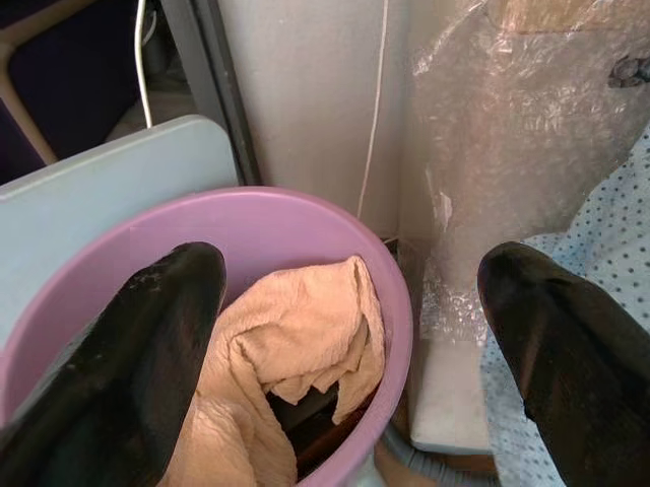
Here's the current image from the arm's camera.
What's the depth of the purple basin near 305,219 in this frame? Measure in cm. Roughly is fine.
42 centimetres or so.
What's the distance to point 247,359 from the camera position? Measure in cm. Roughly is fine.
Close to 38 centimetres.
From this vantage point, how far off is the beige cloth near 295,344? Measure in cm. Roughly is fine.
I'd estimate 38 centimetres.
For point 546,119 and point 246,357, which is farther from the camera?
Point 246,357, by depth.
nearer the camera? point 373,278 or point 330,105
Point 373,278 is in front.
